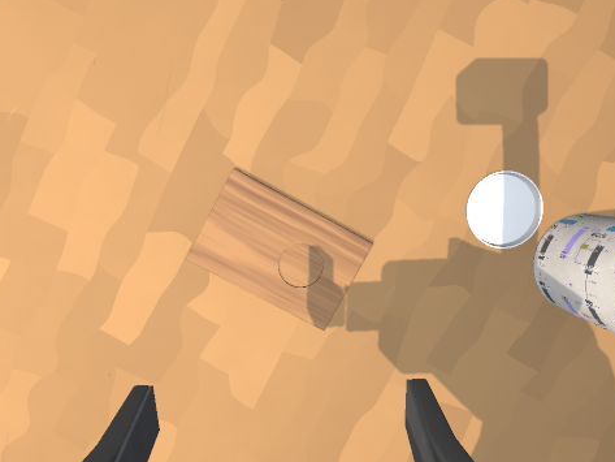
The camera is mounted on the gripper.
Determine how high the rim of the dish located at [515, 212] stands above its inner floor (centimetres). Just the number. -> 0.7
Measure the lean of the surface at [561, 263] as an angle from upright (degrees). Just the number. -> 0
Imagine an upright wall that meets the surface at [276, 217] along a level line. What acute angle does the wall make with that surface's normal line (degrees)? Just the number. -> 0
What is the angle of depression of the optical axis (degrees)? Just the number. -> 83
